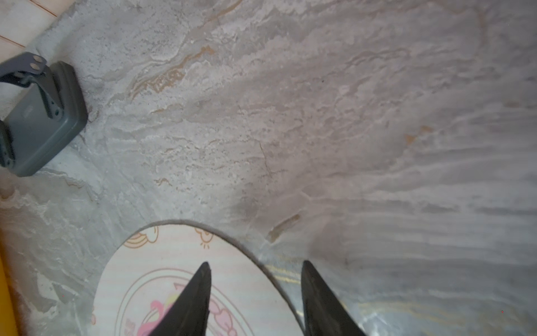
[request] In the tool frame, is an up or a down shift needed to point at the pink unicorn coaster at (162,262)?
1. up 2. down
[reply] 2
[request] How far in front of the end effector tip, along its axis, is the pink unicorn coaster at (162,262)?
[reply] 2.9 centimeters
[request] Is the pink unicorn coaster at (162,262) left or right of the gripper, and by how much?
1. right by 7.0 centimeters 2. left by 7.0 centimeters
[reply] 2
